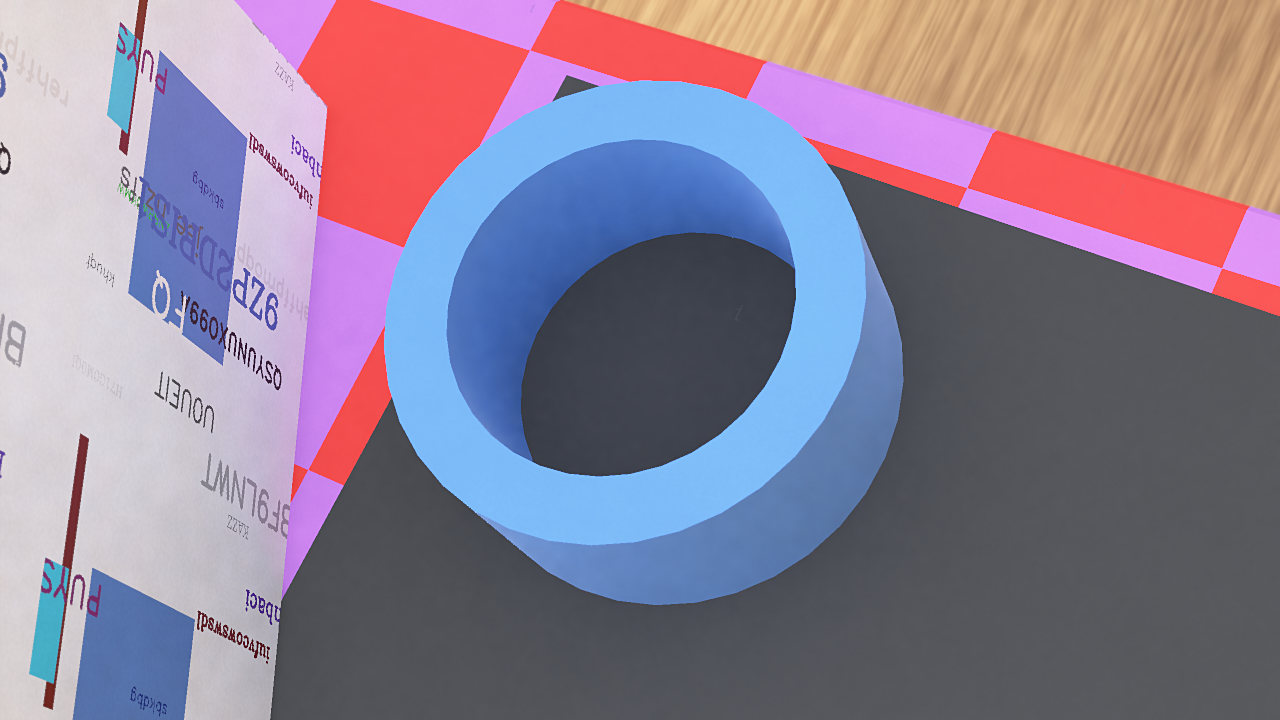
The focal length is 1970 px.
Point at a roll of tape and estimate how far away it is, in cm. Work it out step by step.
Position in the image: (572, 220)
Endpoints: (454, 171), (856, 504)
Apparent span = √((856 - 454)² + (504 - 171)²) = 522 px
True span ≈ 11.4 cm
Depth = focal length · true span / apparent span = 1970 · 11.4 / 522 = 43.0 cm
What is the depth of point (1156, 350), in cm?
42.5
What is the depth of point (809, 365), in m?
0.394
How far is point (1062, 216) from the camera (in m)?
0.443
